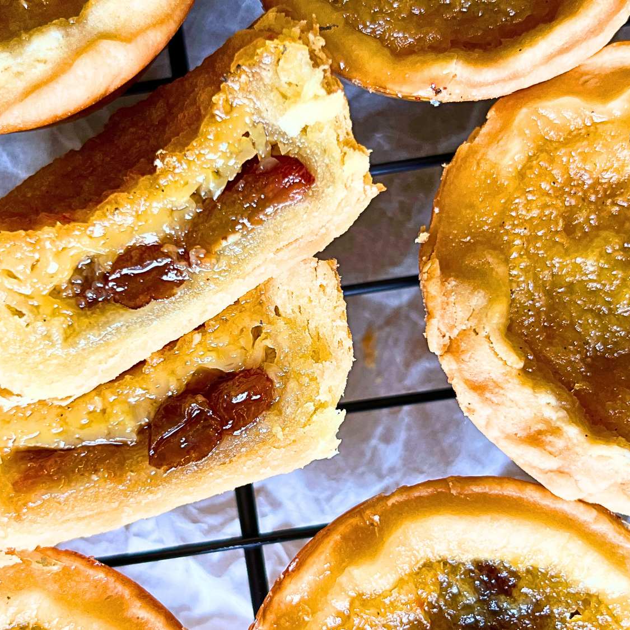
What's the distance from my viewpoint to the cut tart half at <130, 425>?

163 millimetres

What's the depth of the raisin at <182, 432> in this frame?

158 millimetres

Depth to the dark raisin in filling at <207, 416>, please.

158 millimetres

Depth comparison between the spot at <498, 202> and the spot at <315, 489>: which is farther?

the spot at <315, 489>

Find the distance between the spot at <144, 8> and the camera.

152 millimetres

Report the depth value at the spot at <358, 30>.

164 millimetres

